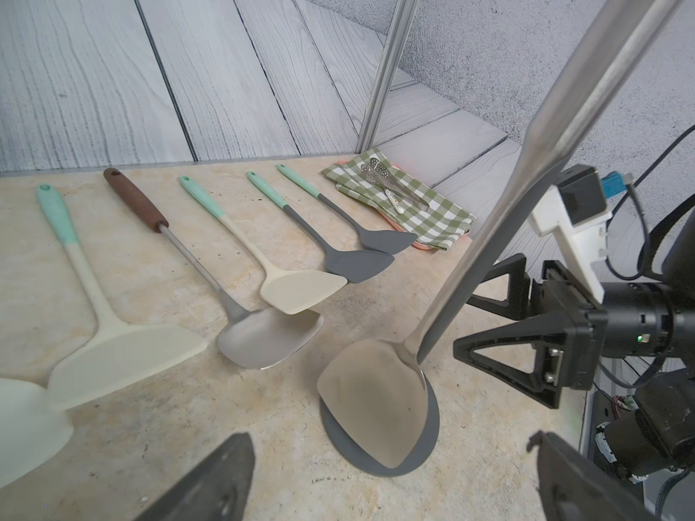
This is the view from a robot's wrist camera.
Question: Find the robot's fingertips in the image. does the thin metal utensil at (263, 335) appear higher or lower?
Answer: higher

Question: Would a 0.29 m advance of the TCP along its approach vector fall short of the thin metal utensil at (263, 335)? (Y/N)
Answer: N

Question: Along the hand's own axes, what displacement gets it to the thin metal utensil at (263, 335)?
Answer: left by 0.126 m, down by 0.101 m, forward by 0.182 m

